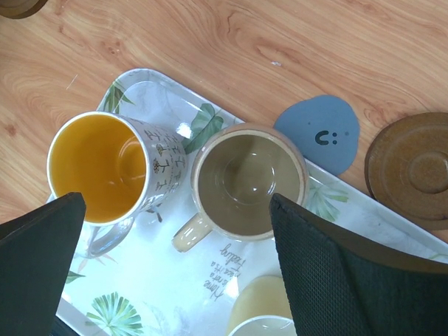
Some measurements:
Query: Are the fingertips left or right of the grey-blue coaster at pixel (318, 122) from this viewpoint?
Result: left
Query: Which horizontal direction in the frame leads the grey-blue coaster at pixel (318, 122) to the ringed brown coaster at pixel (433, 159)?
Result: right
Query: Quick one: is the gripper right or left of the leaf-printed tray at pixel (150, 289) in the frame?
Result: right
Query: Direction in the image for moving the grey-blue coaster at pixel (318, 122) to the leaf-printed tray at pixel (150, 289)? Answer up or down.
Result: down
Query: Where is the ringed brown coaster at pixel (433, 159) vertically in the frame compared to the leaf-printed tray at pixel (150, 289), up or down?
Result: up
